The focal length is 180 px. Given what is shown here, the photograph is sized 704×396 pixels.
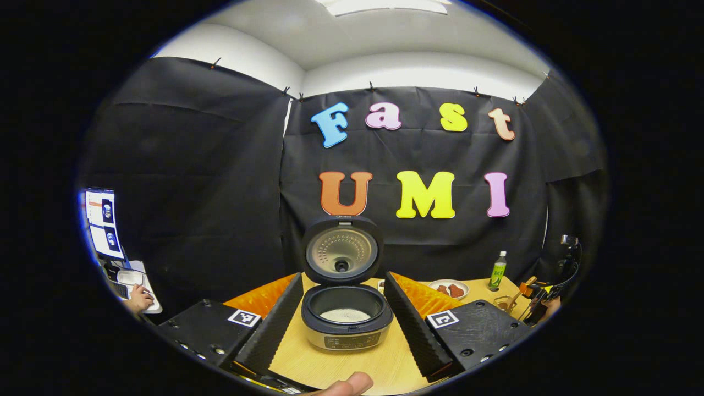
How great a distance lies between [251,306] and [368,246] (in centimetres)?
40.3

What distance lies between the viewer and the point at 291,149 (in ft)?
3.600

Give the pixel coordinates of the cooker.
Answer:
[346,319]

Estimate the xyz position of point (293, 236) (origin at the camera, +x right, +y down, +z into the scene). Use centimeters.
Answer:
(-36.2, 26.0, 106.6)

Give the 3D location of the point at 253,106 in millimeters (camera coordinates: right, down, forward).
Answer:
(-610, -676, 830)

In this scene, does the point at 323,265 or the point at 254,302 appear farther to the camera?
the point at 323,265

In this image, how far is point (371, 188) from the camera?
1.032 metres

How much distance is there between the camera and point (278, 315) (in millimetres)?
79

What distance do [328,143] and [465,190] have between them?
0.919m

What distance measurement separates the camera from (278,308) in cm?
8.2

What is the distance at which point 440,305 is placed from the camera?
0.081m

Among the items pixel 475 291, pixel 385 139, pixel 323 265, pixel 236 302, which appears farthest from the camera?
pixel 385 139

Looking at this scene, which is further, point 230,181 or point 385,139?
point 385,139

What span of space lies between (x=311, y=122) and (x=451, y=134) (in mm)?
944

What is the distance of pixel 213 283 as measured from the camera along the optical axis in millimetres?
614

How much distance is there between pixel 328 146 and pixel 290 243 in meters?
0.761

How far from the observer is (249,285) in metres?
0.813

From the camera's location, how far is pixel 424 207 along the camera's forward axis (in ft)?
3.106
